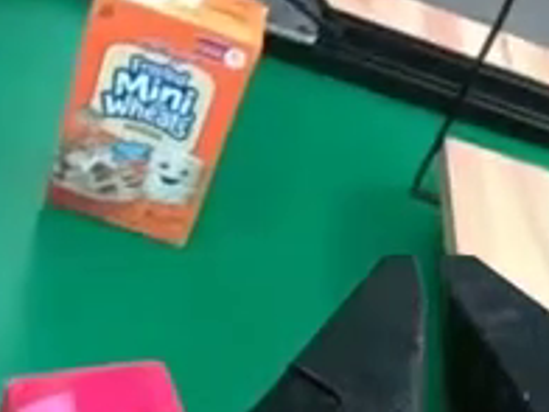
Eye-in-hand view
Of the surface at 373,231 and the surface at 93,21, which lies nearer to the camera?
Answer: the surface at 93,21
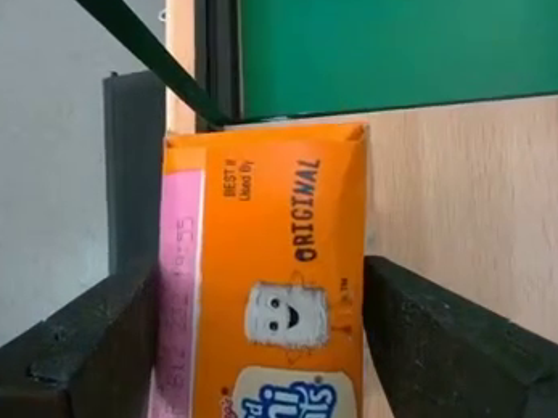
Of the surface at 147,193 and the surface at 306,267, which lies nearer to the camera?
Answer: the surface at 306,267
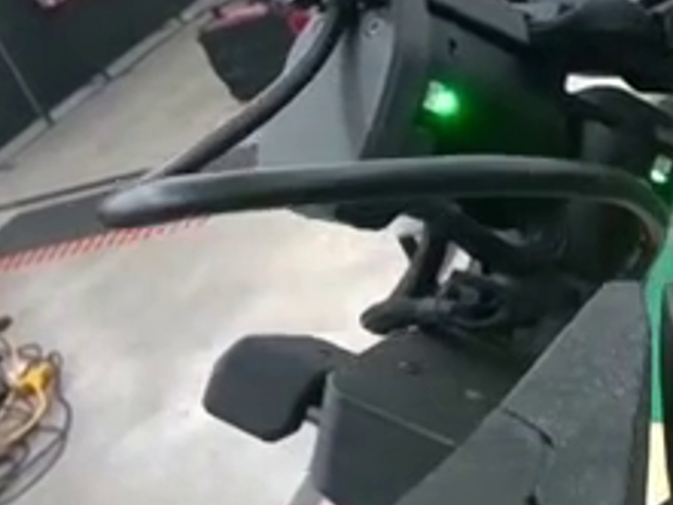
Of the surface at 89,104 and the surface at 303,123, which lies nearer to the camera?
Answer: the surface at 303,123
